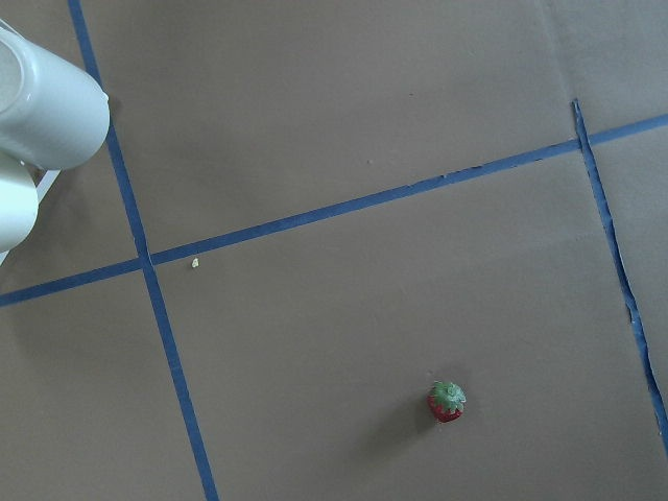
> What's the z-distance of the spot at pixel (278, 224) from the camera in centimetres? Reply in plain English.
41.5 centimeters, roughly.
> i need the depth for the spot at pixel (474, 367)
In centimetres, please. Reply in plain English.
Roughly 42.5 centimeters.
> Report the point-to-point distance between the spot at pixel (552, 108) and the spot at pixel (321, 195). In centimetres, please. Reply in plain English.
The distance is about 22.3 centimeters.
> Tell me how far into the scene the spot at pixel (321, 195) sits, measured from the camera. In centimetres, please. Reply in plain English.
41.9 centimeters, roughly.
> How far into the scene is the spot at pixel (552, 108), counting from the camera in centimetres? Reply in plain English.
Around 43.7 centimeters.
> Can you tell how far the spot at pixel (128, 216) is from the camera in centimetres? Reply in plain English.
Approximately 40.6 centimeters.
> Estimate the camera's range to the spot at pixel (390, 184). In centimetres, please. Reply in plain English.
Depth: 42.4 centimeters.
